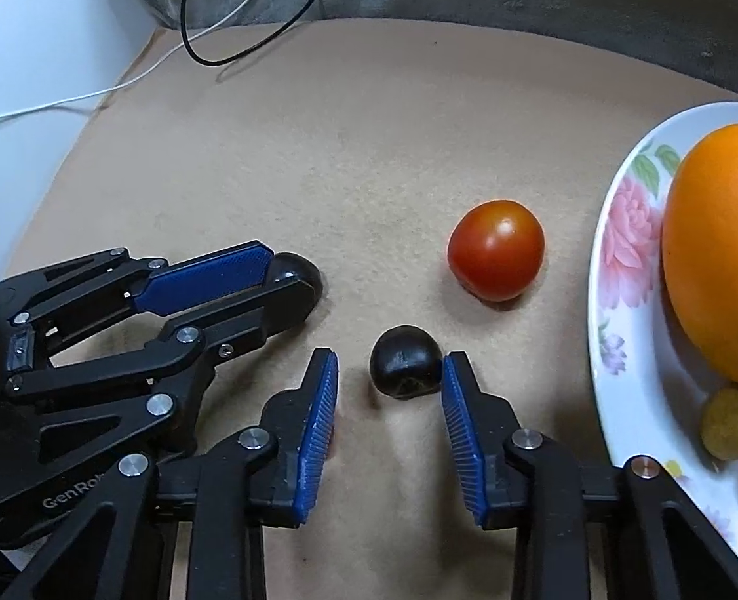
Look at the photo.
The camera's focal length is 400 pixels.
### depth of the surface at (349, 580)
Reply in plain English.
Looks like 0.114 m.

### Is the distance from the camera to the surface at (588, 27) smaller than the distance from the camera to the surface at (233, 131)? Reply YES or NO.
YES

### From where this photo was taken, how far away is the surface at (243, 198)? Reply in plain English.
Looks like 0.190 m.

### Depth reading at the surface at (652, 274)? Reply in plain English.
Maybe 0.103 m.

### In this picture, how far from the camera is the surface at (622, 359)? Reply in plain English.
0.092 m.

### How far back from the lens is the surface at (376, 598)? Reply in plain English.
0.109 m or so.

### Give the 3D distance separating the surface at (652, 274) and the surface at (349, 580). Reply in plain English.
roughly 0.140 m

